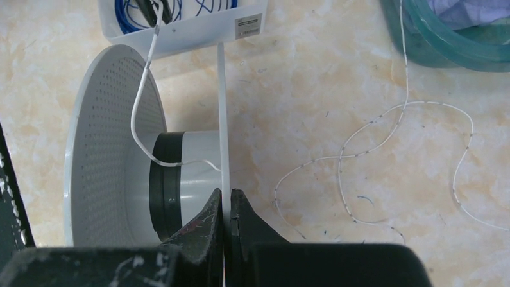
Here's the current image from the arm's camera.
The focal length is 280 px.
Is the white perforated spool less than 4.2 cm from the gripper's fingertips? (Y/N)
N
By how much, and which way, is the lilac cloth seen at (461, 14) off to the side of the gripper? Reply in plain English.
Approximately 23.4 cm to the right.
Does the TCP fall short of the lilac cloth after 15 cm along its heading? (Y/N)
Y
